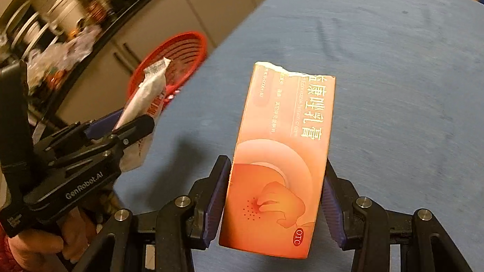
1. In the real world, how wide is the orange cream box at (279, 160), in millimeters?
44
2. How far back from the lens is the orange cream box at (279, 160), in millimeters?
99
